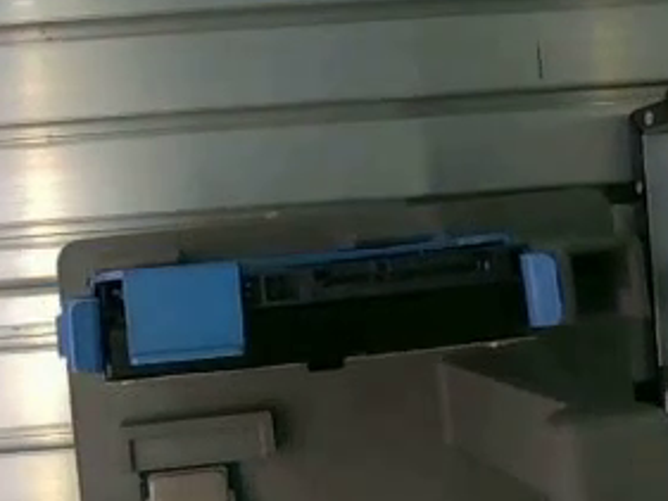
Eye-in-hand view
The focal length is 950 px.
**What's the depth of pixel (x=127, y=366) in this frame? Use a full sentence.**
Pixel (x=127, y=366) has a depth from the camera of 210 millimetres.

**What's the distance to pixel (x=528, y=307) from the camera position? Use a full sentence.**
Relative to the camera, pixel (x=528, y=307) sits at a depth of 218 millimetres.

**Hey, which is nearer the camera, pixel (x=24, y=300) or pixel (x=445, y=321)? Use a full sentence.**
Measured from the camera, the closer of pixel (x=24, y=300) and pixel (x=445, y=321) is pixel (x=445, y=321).

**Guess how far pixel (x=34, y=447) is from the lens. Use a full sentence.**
Seen from the camera, pixel (x=34, y=447) lies at a depth of 359 millimetres.

